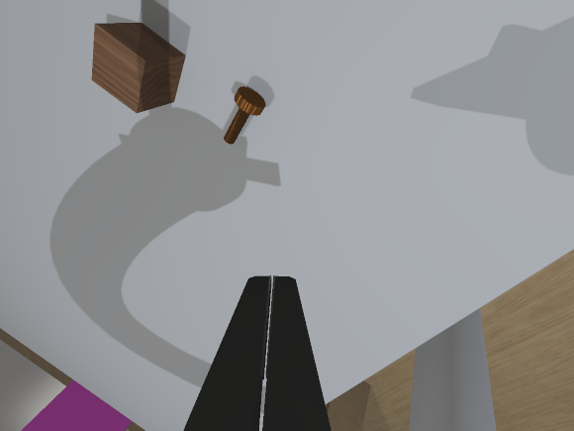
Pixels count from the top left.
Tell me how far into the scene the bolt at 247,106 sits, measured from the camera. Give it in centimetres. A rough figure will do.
19 centimetres from the camera.
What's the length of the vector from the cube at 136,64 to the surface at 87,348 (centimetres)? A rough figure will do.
Estimated: 61 centimetres.
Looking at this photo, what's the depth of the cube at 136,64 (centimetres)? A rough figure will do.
I'd say 19 centimetres.
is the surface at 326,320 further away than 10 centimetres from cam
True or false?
true
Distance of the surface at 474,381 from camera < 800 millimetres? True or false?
true
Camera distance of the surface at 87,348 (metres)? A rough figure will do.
Close to 0.59 metres.
